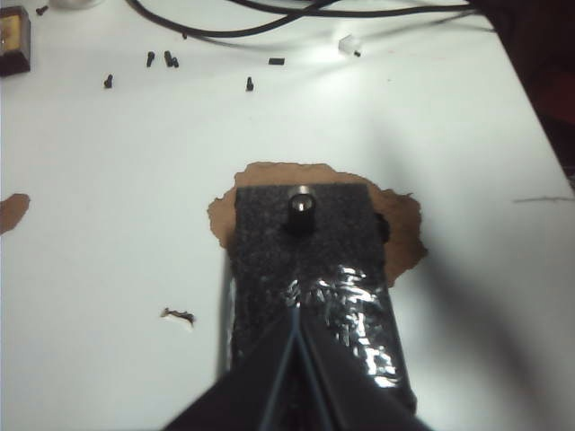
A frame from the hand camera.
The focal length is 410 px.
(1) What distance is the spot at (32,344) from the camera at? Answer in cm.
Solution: approximately 19.4 cm
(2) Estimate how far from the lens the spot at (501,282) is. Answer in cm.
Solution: approximately 21.7 cm
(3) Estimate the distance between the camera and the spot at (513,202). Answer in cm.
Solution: approximately 24.3 cm
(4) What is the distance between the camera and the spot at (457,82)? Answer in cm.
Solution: approximately 29.9 cm
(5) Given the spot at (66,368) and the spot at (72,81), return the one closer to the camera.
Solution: the spot at (66,368)
